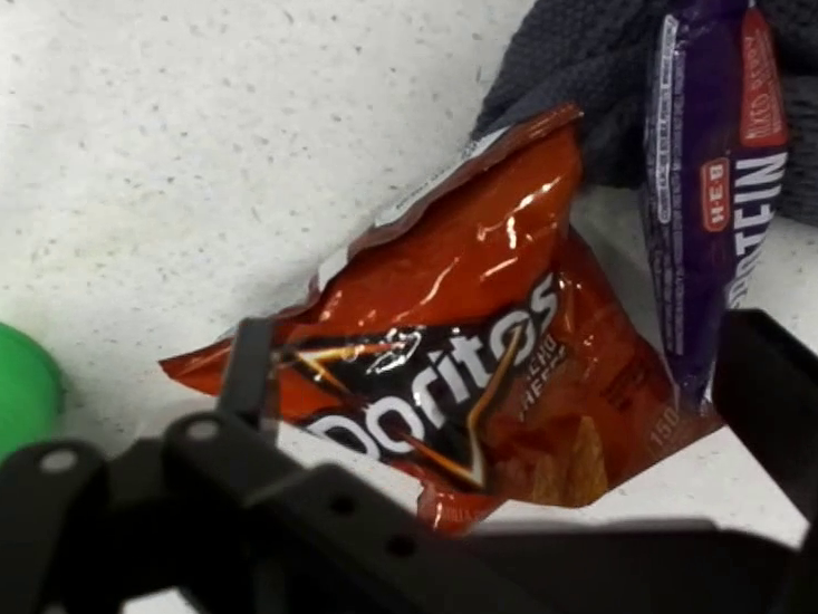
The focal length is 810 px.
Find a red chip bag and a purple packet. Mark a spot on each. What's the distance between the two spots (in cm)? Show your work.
Red chip bag: pixel (471, 331), depth ≈ 20.7 cm
Purple packet: pixel (711, 118), depth ≈ 19.6 cm
Difference across the image ≈ 7.7 cm
Depth difference = 20.7 - 19.6 = 1.1 cm
Straight-line distance = sqrt(difference across the image^2 + depth difference^2) = sqrt(7.7^2 + 1.1^2) = 7.8 cm
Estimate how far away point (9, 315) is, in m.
0.290
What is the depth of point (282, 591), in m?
0.095
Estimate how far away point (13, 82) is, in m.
0.239
